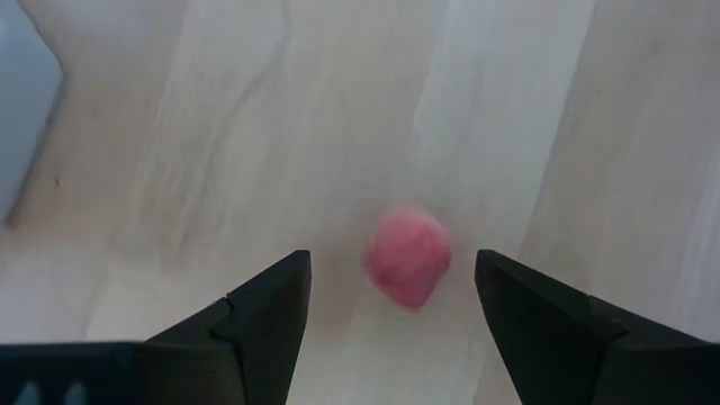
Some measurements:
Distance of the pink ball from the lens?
Approx. 4.5 inches

